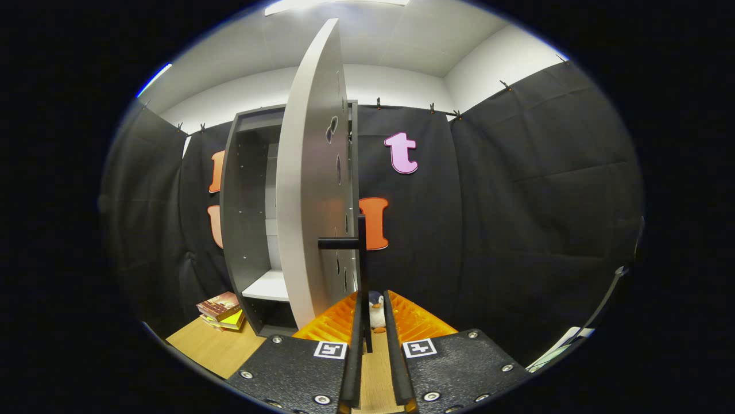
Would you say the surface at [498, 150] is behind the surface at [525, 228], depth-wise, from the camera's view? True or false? True
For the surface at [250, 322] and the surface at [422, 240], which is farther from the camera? The surface at [422, 240]
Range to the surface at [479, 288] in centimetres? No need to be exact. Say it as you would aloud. One hundred five centimetres
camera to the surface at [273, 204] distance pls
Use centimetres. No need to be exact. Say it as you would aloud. Sixty-eight centimetres
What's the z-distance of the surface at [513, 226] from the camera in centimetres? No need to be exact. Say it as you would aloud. Eighty-seven centimetres
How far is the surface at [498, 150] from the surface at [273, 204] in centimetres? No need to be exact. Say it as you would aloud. One hundred twenty-five centimetres
